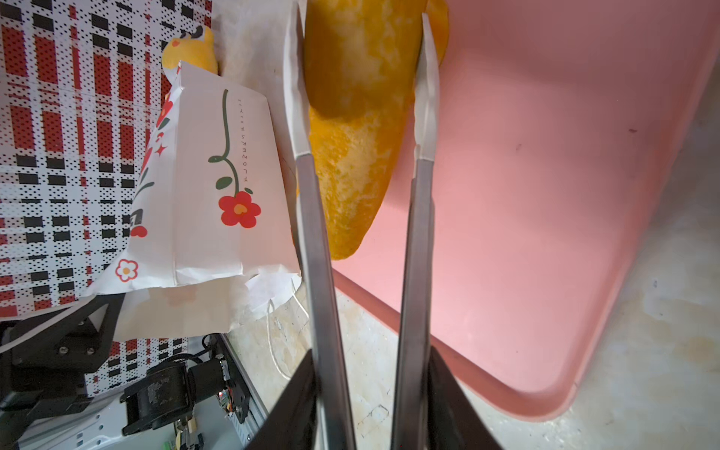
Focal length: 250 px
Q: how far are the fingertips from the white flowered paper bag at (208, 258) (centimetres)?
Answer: 19.4 centimetres
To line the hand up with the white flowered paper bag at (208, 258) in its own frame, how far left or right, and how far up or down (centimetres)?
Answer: left 13.8 centimetres, then down 4.4 centimetres
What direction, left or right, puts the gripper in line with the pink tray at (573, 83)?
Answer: right
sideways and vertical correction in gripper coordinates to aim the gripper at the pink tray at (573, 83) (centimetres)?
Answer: right 11.5 centimetres, then up 8.8 centimetres
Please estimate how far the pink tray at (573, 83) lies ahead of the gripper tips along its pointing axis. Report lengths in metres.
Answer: 0.090 metres
